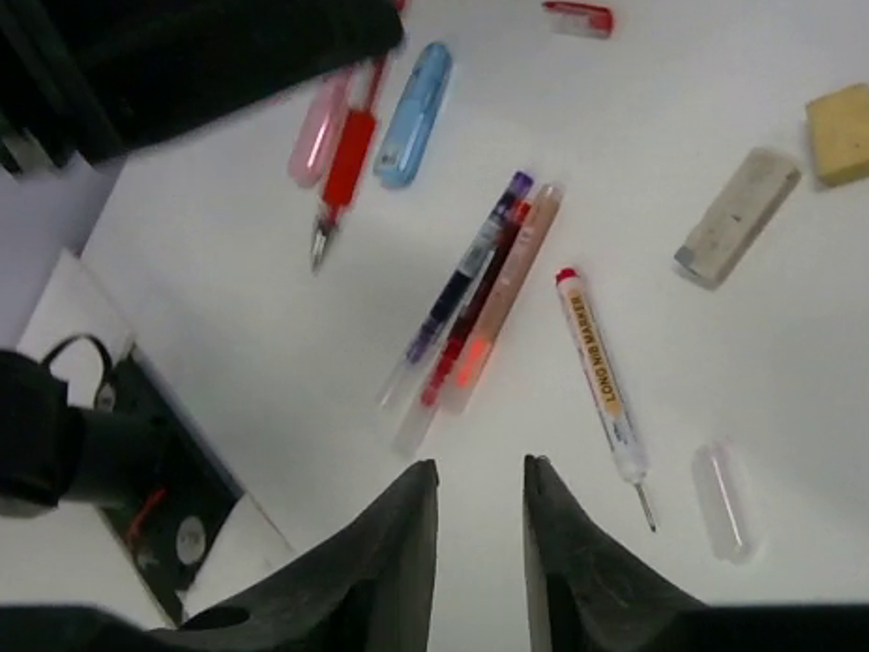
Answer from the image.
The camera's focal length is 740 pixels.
is the gripper right of the beige eraser near (849, 150)
Return a boolean.
False
Going 9 inches along the direction the fingers point: short of the beige eraser near (849, 150) still? Return a boolean.
False
